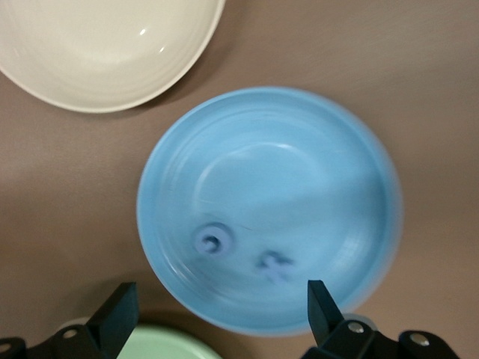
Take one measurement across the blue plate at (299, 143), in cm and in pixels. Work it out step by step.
Real size ≈ 19.9 cm
Edge pixels: (269, 87), (269, 335)
Size in pixels = 335 − 87 = 248 px
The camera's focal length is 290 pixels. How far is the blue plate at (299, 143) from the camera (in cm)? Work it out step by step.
Distance from the camera = focal length × real size ÷ size in pixels = 290 × 19.9 ÷ 248 = 23.3 cm
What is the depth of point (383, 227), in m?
0.22
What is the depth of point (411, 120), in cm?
22.4
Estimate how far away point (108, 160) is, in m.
0.25
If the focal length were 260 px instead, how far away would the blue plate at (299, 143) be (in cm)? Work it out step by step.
Distance from the camera = focal length × real size ÷ size in pixels = 260 × 19.9 ÷ 248 = 20.9 cm
